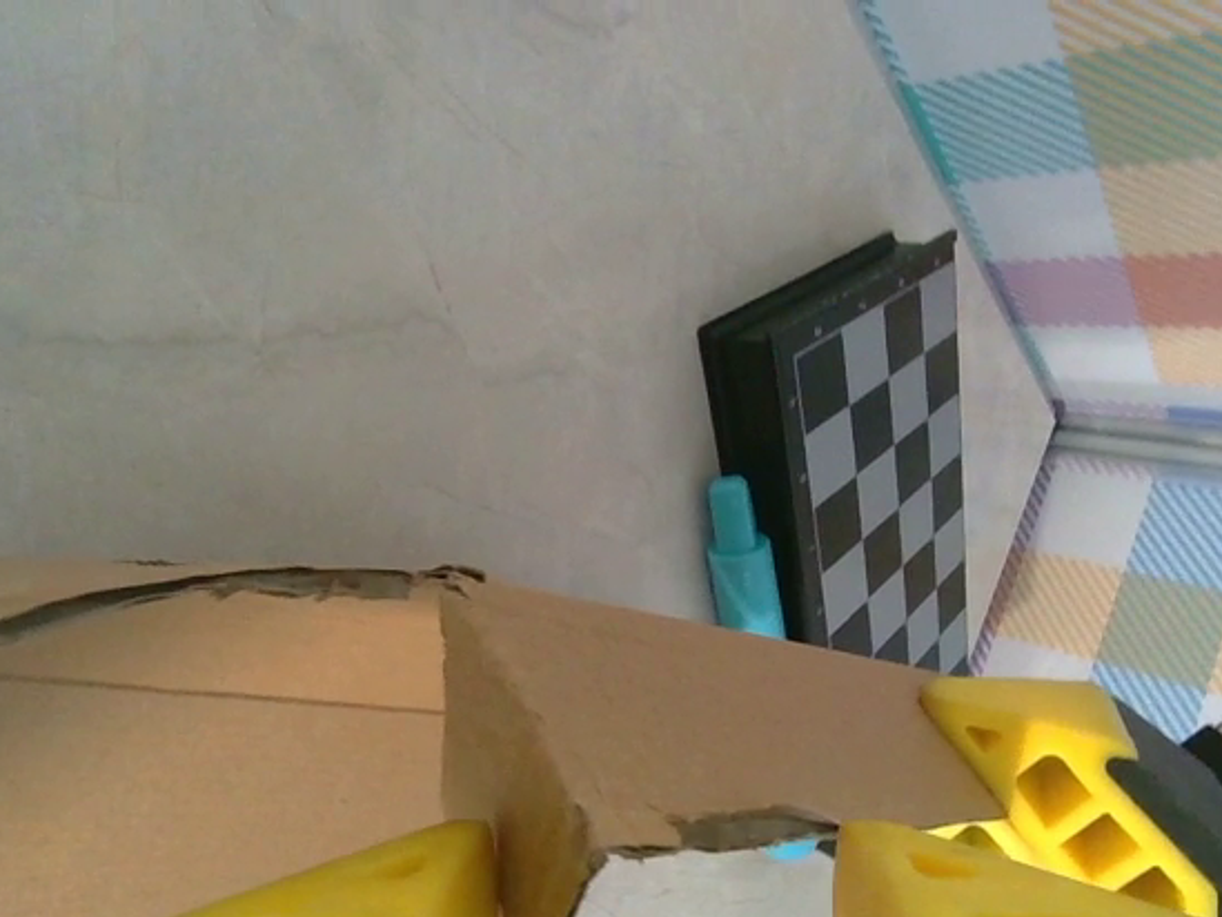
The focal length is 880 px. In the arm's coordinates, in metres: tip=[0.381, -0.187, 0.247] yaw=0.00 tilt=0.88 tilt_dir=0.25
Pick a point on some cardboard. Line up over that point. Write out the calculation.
Cardboard: pixel (185, 735)
Going straight down, the gripper lands at: (29, 535)
Gap right in the image: about 0.024 m
Gap up in the image: about -0.062 m
Image right, in the arm's axes = (cos(yaw), sin(yaw)) = (cos(0.00), sin(0.00)) = (1.000, 0.000)
Image up, in the arm's axes = (-sin(yaw), cos(yaw)) = (0.000, 1.000)
Move = gap right * image right + gap up * image up = 0.024 * (1.000, 0.000) + (-0.062) * (0.000, 1.000) = (0.024, -0.062) m
Goal = tip + move = (0.381, -0.187) + (0.024, -0.062) = (0.405, -0.249) m
Distance to move = sqrt(0.024^2 + (-0.062)^2) = 0.066 m
Lined up before moving (within 0.02 m)? 0.066 >= 0.02, so no
